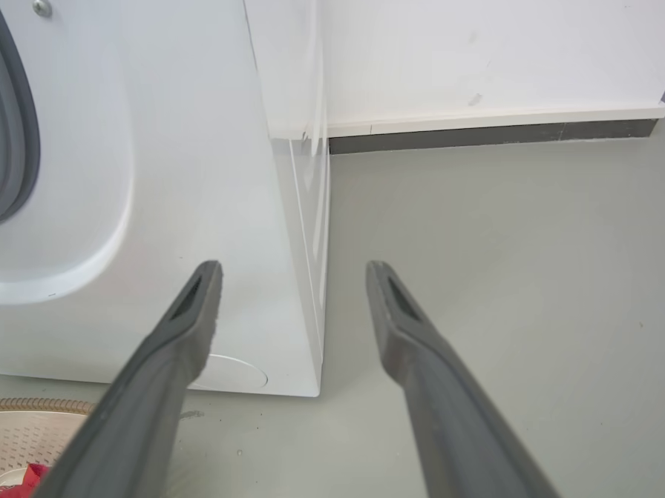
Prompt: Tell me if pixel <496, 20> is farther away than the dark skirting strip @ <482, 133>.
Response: nope

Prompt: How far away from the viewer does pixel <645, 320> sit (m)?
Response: ~0.536 m

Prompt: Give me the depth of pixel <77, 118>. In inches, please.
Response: ~7.9 in

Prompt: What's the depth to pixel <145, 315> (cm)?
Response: ~32.3 cm

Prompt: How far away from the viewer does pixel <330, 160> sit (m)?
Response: ~0.862 m

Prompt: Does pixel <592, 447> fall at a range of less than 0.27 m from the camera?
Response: nope

